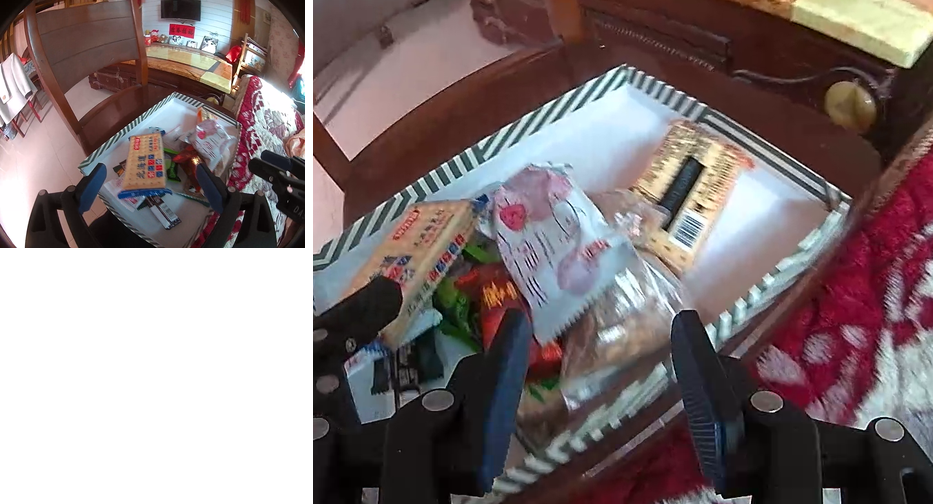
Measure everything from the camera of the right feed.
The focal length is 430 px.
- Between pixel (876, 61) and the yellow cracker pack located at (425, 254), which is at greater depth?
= pixel (876, 61)
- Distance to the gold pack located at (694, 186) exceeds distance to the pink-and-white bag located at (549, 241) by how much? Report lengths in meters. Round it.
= 0.08
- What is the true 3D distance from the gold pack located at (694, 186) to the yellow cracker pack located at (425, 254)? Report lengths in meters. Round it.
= 0.16
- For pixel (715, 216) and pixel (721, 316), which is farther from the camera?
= pixel (715, 216)
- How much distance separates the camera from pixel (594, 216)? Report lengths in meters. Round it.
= 0.17
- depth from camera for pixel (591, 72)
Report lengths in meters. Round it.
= 0.41
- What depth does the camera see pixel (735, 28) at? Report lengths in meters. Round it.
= 0.55
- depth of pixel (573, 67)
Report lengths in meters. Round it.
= 0.42
